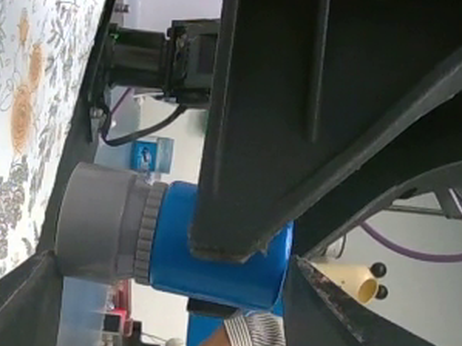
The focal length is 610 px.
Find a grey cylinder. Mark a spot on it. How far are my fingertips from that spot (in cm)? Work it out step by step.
Where the fingertips would meet: at (169, 272), depth ≈ 14.9 cm
Grey cylinder: at (110, 209), depth ≈ 13.8 cm
Ahead = object depth - fingertip depth = 13.8 - 14.9 = -1.1 cm
Right of the fingertips ≈ -1.3 cm
Down from the fingertips ≈ -1.6 cm
Straight-line distance = √(ahead² + right² + down²) = √((-1.1)² + (-1.3)² + (-1.6)²) = 2.3 cm
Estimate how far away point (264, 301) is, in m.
0.138
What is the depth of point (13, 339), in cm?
10.6
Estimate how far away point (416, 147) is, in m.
0.189
